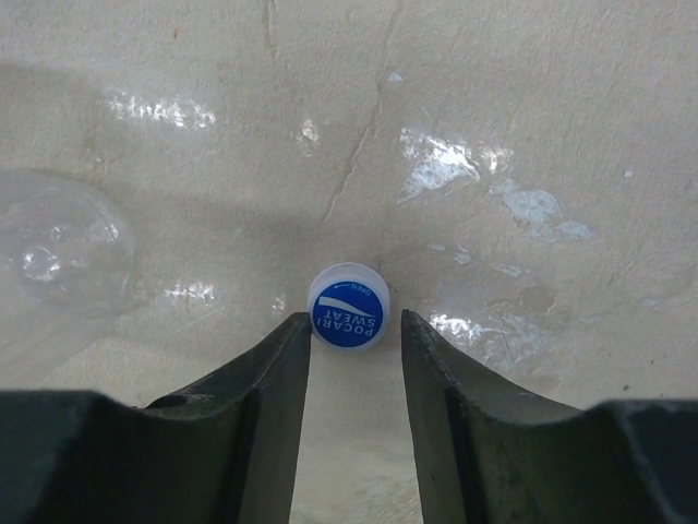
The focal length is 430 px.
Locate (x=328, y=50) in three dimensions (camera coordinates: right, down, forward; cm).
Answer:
(-1.0, -7.2, 14.1)

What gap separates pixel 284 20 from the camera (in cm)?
13.9

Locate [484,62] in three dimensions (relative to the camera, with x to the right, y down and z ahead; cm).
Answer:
(4.2, -6.9, 14.2)

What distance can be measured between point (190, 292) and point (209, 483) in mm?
118

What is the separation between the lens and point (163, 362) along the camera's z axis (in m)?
0.171

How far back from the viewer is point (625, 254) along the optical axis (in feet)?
0.523

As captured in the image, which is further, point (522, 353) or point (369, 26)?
point (522, 353)

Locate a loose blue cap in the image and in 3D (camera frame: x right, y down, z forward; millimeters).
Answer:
[349, 316], at (-3, 16, 145)

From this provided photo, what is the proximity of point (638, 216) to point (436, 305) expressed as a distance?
0.080 metres

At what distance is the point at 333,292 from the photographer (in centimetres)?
14.4

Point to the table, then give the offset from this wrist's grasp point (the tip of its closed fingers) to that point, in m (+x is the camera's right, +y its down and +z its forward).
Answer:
[524,131], offset (0.059, -0.065, -0.001)

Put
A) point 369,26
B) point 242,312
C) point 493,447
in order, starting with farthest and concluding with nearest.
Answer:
point 242,312 → point 369,26 → point 493,447

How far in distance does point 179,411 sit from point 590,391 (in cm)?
16.6

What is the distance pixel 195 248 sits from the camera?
0.158m

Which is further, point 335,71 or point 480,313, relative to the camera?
point 480,313

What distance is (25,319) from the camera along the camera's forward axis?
16.6 centimetres

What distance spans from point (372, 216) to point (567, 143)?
73 millimetres

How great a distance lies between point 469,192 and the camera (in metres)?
0.153

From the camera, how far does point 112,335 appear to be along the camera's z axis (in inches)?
6.60
